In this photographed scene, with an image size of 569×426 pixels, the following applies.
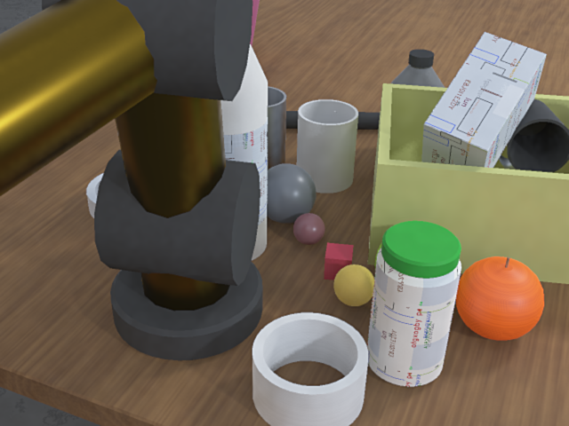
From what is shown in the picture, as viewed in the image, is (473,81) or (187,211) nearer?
(187,211)

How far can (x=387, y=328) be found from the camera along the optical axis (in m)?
0.579

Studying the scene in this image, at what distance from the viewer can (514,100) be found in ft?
2.251

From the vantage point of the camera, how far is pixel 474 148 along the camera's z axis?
2.208 ft

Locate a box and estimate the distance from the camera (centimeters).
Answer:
[483, 104], 68.9 centimeters

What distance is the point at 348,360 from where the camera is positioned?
0.606m

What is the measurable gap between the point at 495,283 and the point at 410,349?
0.105 meters

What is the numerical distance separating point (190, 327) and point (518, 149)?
1.382ft

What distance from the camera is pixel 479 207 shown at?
69.8 centimetres

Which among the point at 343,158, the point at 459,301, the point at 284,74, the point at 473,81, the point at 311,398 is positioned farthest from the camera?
the point at 284,74

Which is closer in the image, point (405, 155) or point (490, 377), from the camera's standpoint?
point (490, 377)

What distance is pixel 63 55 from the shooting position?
1.410 ft

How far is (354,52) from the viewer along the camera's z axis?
1278 millimetres

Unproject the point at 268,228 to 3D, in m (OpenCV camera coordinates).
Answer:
(-0.018, 0.017, 0.806)

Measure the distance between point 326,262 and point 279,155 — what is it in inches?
8.84

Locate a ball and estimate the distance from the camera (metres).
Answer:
(308,229), 0.759 metres

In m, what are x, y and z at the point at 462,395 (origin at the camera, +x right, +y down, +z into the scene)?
(0.149, 0.153, 0.602)

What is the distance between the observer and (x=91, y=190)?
32.35 inches

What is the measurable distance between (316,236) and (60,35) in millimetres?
392
